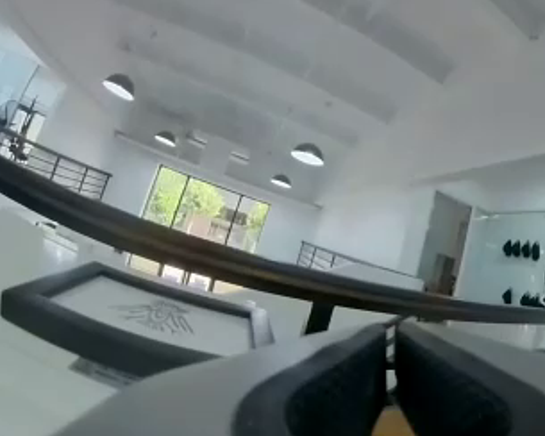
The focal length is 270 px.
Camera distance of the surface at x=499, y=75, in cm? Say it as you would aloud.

One hundred ninety-four centimetres.

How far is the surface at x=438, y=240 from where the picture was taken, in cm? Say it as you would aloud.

Three hundred sixty-seven centimetres.

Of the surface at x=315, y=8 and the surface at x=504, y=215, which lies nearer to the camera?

The surface at x=315, y=8.

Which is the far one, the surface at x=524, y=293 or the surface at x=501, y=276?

The surface at x=501, y=276.

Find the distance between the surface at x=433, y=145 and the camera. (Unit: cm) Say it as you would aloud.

Two hundred ninety-two centimetres.

